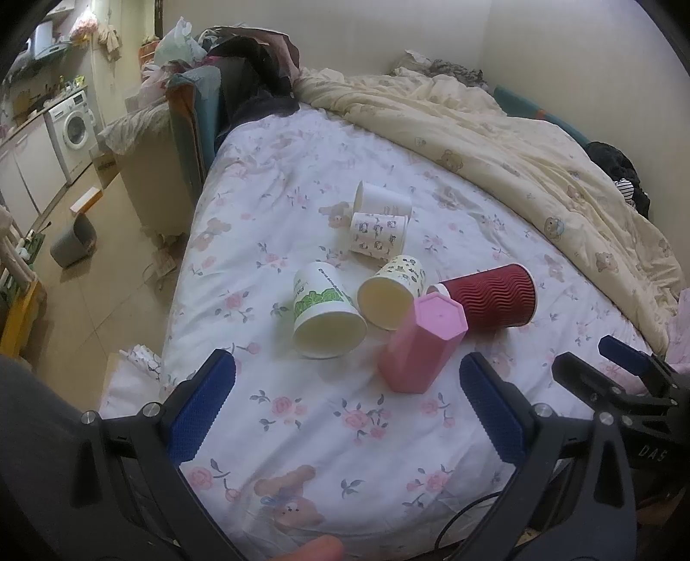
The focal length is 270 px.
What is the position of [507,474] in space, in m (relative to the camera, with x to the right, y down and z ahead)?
(0.173, 0.212, 0.186)

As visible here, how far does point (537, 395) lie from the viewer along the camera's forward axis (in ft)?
0.80

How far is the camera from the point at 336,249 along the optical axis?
14.73 inches

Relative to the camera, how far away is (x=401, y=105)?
26.22 inches

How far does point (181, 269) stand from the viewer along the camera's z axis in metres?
0.31

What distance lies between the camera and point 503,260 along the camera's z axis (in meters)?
0.41

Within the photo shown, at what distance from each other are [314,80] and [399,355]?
3.374ft

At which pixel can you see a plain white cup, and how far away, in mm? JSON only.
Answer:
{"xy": [382, 201], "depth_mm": 378}

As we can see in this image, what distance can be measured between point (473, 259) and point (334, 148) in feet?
1.31

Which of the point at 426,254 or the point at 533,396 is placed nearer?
the point at 533,396

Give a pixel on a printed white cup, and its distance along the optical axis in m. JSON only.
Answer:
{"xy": [378, 237], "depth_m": 0.335}

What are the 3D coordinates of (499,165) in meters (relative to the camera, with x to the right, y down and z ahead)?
(0.368, -0.270, 0.524)

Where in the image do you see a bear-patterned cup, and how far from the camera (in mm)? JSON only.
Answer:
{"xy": [395, 291], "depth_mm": 272}

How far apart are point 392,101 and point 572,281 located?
695 millimetres

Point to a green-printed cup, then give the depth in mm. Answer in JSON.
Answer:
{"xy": [324, 315], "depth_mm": 224}

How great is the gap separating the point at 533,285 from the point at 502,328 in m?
0.08

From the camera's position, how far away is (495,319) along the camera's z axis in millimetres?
274

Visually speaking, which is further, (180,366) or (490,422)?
(180,366)

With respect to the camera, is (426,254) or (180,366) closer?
(180,366)

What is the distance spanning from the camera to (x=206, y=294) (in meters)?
0.27

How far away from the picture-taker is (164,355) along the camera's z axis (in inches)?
8.87
